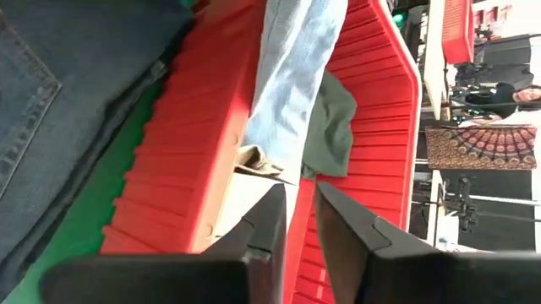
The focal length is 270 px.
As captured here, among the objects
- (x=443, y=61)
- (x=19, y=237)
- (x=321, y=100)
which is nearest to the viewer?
(x=19, y=237)

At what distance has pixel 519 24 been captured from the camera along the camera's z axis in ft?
10.956

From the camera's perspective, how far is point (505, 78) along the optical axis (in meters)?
3.340

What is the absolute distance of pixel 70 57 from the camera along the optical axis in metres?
0.258

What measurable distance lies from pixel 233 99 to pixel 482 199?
5135mm

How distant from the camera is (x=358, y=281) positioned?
63mm

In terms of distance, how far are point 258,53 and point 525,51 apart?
4.594 metres

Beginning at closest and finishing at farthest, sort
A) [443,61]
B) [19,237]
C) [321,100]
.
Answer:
[19,237]
[321,100]
[443,61]

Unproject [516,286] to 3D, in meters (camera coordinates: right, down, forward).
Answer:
(0.031, 0.017, 0.034)

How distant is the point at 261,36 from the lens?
203 millimetres

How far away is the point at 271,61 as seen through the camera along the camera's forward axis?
0.651 feet

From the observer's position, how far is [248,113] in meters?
0.206

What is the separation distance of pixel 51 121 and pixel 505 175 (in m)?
5.396

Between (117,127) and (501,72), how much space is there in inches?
175.34

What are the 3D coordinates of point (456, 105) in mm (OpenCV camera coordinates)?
(2118, -539, 3074)

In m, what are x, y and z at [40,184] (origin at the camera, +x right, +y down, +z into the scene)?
(-0.196, 0.027, 0.232)

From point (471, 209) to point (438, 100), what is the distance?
4.328 feet

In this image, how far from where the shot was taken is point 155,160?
294 millimetres

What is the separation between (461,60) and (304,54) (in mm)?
3006

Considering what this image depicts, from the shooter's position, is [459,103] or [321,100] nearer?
[321,100]

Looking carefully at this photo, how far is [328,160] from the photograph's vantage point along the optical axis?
0.566 m

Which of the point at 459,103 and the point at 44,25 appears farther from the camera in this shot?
the point at 459,103

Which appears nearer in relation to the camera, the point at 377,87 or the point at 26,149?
the point at 26,149
